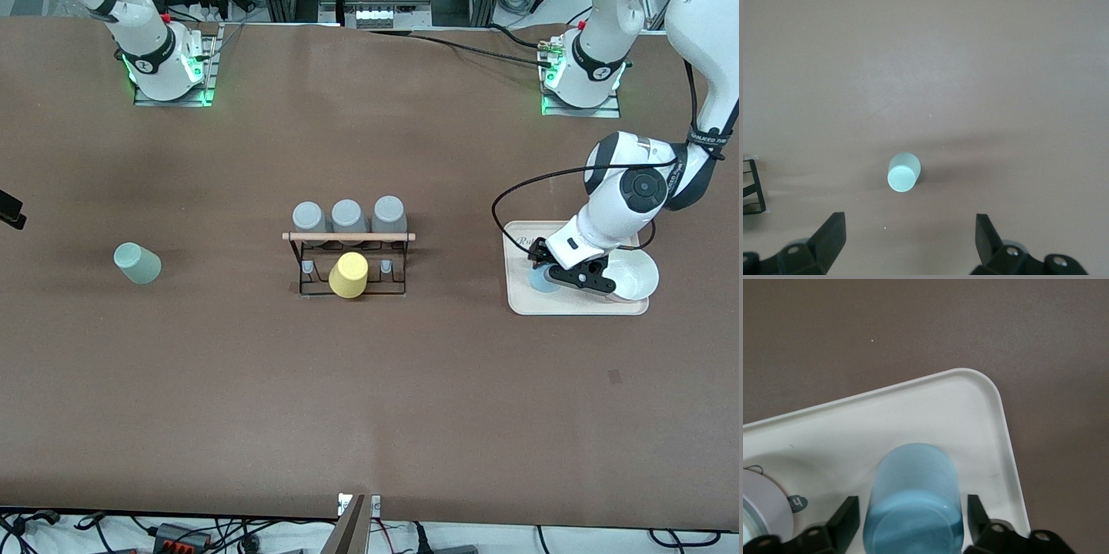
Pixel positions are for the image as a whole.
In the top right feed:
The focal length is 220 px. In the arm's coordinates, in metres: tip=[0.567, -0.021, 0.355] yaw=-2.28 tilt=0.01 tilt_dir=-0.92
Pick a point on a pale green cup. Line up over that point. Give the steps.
Pale green cup: at (904, 172)
Where the gripper would land: (920, 147)
Error right in the picture ≈ -0.033 m
Error up in the picture ≈ -0.038 m
Picture right, in the arm's axes = (cos(yaw), sin(yaw)) = (cos(-2.28), sin(-2.28)) = (-0.651, -0.759)
Picture up, in the arm's axes = (-sin(yaw), cos(yaw)) = (0.759, -0.651)
Move = error right × picture right + error up × picture up = -0.033 × (-0.651, -0.759) + (-0.038) × (0.759, -0.651) = (-0.007, 0.050) m
Goal = tip + move = (0.567, -0.021) + (-0.007, 0.050) = (0.560, 0.029) m
Distance to move = √((-0.007)² + 0.050²) = 0.050 m
Lined up to begin with (within 0.02 m)? 0.050 ≥ 0.02, so no
